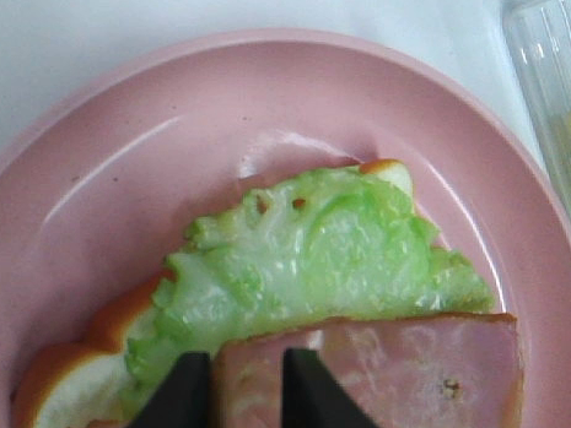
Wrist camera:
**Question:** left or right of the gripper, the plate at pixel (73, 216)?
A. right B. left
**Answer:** B

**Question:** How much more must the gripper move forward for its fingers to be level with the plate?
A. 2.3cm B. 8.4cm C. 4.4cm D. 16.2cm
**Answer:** C

